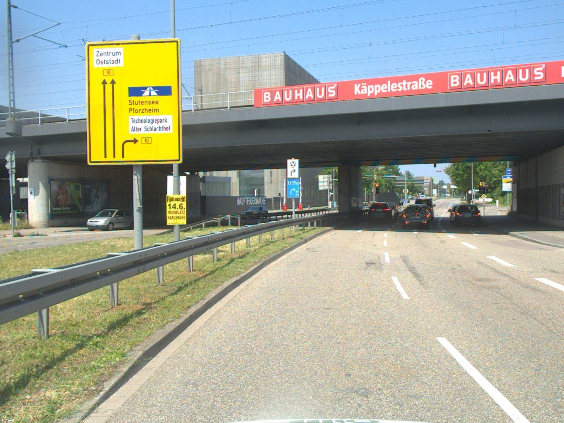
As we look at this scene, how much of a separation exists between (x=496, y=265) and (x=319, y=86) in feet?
59.6

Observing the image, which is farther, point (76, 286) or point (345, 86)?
point (345, 86)

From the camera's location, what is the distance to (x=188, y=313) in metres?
7.65

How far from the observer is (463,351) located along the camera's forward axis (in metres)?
6.33

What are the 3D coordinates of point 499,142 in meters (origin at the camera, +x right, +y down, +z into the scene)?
(13.50, -4.06, 34.85)

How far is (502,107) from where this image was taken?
1156 inches

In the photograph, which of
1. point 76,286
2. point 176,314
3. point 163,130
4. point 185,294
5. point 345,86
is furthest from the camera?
point 345,86

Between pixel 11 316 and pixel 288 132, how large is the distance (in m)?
30.4

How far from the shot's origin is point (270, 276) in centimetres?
1251

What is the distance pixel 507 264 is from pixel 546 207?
2368cm

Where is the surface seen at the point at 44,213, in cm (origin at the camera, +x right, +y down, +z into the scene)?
(-1710, 15, 4179)

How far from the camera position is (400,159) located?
50.6 metres

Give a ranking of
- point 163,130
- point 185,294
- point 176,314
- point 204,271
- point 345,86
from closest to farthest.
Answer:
1. point 176,314
2. point 185,294
3. point 204,271
4. point 163,130
5. point 345,86

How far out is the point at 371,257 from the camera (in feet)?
56.2

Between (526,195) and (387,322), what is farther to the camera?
(526,195)

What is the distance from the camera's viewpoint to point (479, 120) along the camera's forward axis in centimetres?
2982

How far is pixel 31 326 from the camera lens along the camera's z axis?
20.7 ft

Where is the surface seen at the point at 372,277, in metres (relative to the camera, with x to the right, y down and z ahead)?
(2.03, 1.40, 12.69)

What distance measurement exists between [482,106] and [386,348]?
2610 centimetres

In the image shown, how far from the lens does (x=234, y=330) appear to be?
726cm

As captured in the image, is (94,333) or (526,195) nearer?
(94,333)

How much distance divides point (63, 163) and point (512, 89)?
107ft

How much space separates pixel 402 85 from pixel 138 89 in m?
18.0
